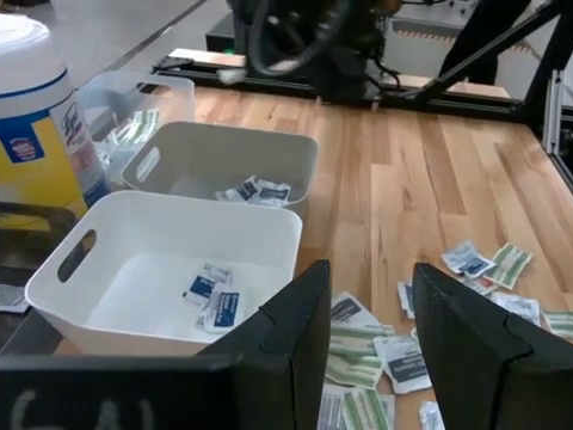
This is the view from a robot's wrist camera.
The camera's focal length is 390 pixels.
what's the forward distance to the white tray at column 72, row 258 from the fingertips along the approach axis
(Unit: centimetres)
19.8 centimetres more.

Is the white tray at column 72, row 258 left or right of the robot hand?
Left, as far as I can tell.

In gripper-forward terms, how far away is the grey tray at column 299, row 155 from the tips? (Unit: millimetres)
It's 394 millimetres.

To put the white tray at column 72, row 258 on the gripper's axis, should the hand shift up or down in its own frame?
The gripper should go down.

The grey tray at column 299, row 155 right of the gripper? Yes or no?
No.

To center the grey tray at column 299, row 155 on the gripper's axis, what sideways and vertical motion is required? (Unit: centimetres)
Move the gripper 6.7 centimetres left and 3.8 centimetres down.

